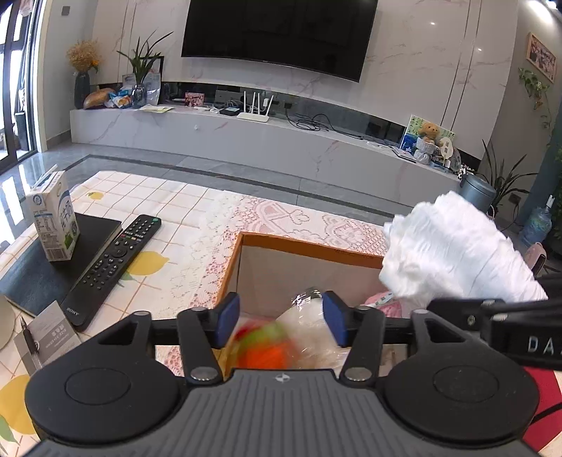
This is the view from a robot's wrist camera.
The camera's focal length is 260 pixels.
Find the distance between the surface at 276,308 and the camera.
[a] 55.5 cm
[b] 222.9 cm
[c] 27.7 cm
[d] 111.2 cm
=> [c]
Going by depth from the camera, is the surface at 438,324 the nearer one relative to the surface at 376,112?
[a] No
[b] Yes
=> [b]
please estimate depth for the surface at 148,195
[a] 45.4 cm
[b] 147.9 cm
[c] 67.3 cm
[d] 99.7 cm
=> [a]
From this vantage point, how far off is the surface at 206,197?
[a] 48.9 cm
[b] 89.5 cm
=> [a]
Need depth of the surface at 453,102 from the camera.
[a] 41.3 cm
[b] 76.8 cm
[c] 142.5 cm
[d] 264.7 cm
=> [c]
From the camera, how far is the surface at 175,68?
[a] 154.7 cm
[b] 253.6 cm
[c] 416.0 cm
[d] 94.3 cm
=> [a]
